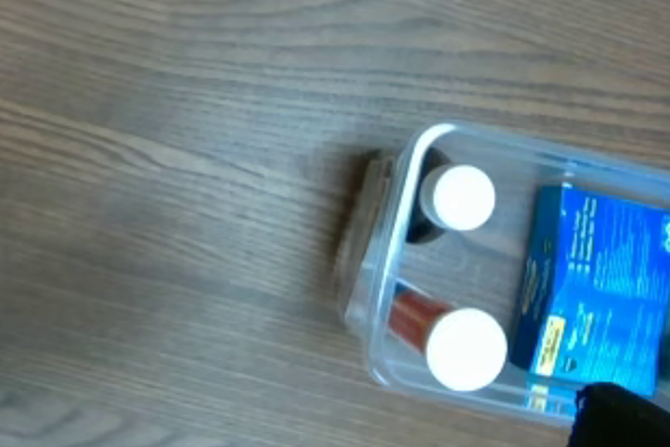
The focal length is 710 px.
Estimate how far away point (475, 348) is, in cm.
29.1
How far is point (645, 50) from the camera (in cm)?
45.7
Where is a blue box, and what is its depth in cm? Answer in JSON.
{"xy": [603, 239], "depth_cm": 41.1}
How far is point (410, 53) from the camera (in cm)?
43.7
